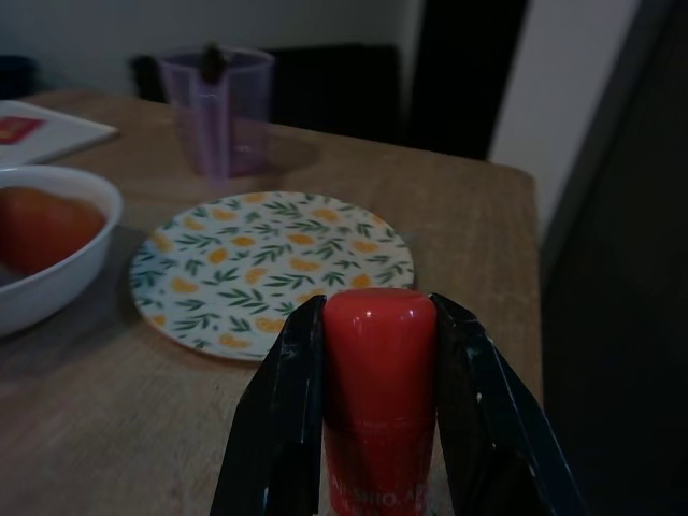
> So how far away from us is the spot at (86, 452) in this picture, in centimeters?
22.3 centimeters
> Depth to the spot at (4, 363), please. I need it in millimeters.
262 millimeters
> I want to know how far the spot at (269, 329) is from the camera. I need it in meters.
0.291 meters
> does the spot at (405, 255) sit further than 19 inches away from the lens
nope
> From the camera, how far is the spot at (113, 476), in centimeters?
21.2 centimeters
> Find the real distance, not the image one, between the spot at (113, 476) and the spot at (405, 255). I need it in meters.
0.246 meters
